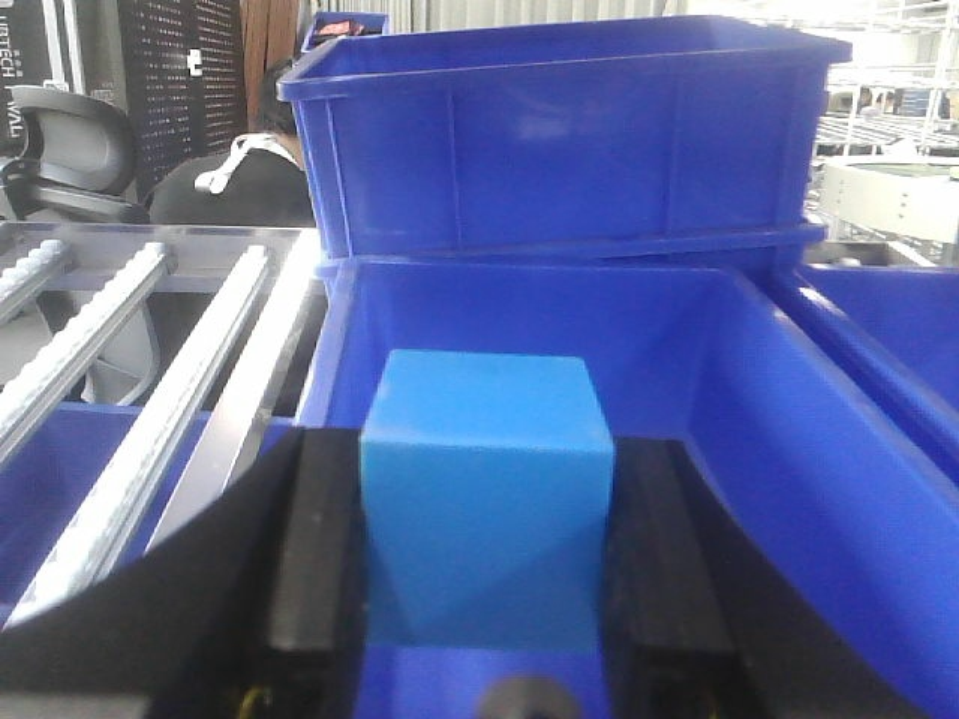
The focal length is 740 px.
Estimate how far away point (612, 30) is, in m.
0.860
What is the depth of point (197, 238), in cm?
107.9
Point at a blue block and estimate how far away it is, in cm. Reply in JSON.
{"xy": [487, 448], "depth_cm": 10.0}
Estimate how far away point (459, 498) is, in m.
0.102
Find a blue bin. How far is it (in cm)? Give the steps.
Position in the image: (618, 131)
Edge pixels: (305, 154), (815, 123)
Apparent span = √((815 − 305)² + (154 − 123)²) = 511 px
Physical span ≈ 42.7 cm
Depth = focal length × physical span ÷ apparent span = 740 × 42.7 ÷ 511 = 61.8 cm
